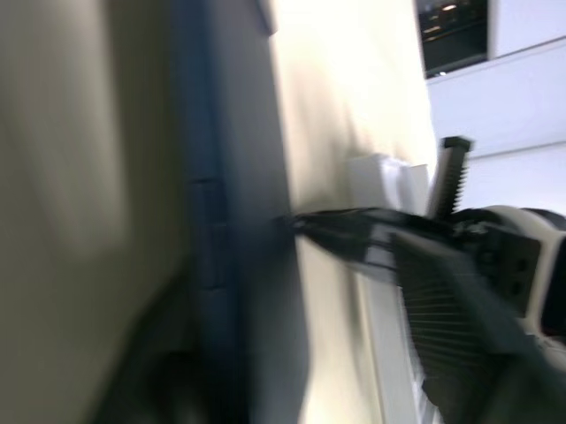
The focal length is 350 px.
the depth at the point at [22, 17]? Tell me briefly.
Around 68 mm.
Quick one: depth of the point at [463, 152]? Tell me briefly.
About 170 mm.
What's the distance from my viewpoint to the point at [119, 234]? Tell me briefly.
The camera is 77 mm from the point at [119, 234].
Estimate the true distance between the point at [119, 234] and the point at [17, 138]. Tell me briefly.
Approximately 27 mm.
What's the z-distance of the point at [17, 138] from the camera? Tell me briefly.
It's about 65 mm away.
the point at [470, 281] vs the point at [357, 308], which is further away
Tell me briefly.
My answer is the point at [357, 308].
What is the depth value of the point at [80, 82]? Tell me briefly.
Roughly 76 mm from the viewpoint.
